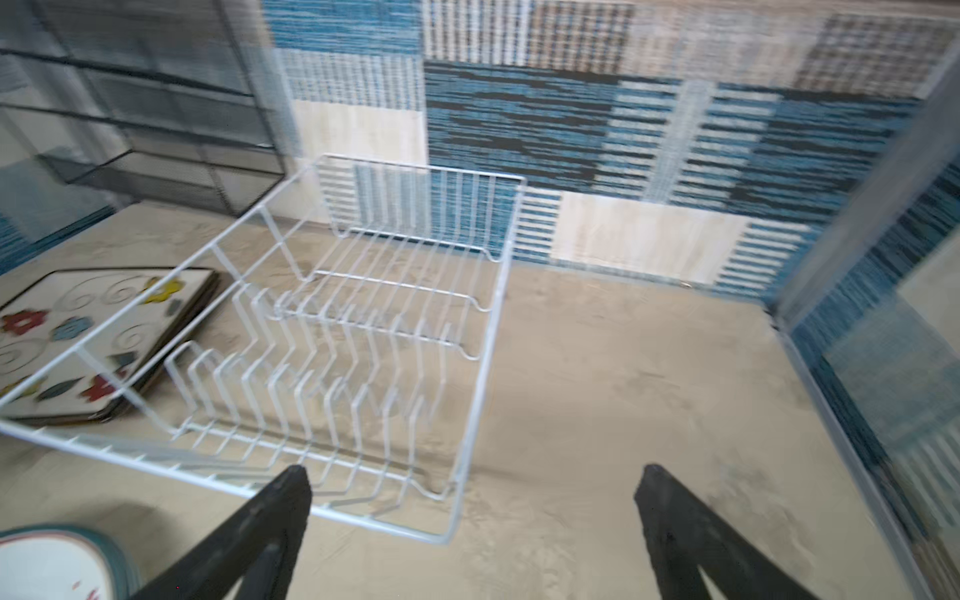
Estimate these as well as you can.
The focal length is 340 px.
Q: Could you estimate how far the dish rack near x=331, y=369 is from the fingertips of the gripper?
A: 35.8 cm
